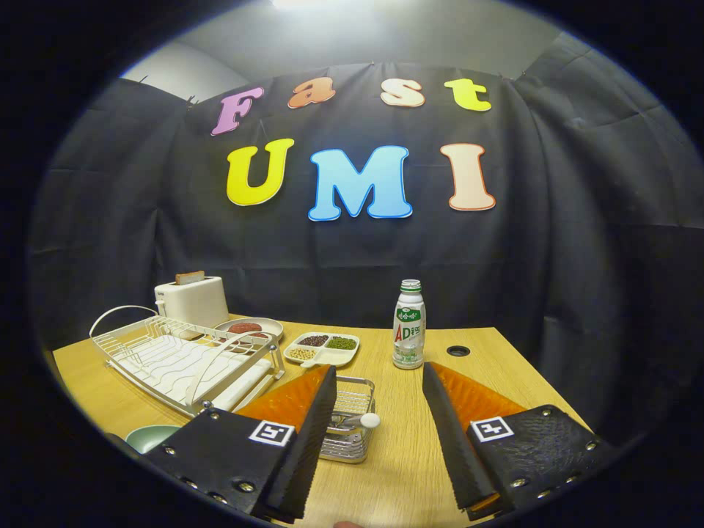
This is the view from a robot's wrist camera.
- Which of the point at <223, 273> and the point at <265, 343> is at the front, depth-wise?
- the point at <265, 343>
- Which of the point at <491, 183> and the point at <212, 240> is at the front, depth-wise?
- the point at <491, 183>
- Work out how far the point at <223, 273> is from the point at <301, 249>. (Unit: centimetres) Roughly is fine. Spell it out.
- thirty-five centimetres
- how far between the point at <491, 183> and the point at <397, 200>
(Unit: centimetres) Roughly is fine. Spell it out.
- thirty-four centimetres
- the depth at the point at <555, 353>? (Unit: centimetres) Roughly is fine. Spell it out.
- fifty-two centimetres
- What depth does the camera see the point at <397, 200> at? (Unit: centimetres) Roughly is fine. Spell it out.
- seventy-five centimetres
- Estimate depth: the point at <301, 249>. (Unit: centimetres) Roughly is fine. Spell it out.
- eighty-two centimetres
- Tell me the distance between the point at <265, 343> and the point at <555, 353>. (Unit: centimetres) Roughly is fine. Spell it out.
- eighty-four centimetres
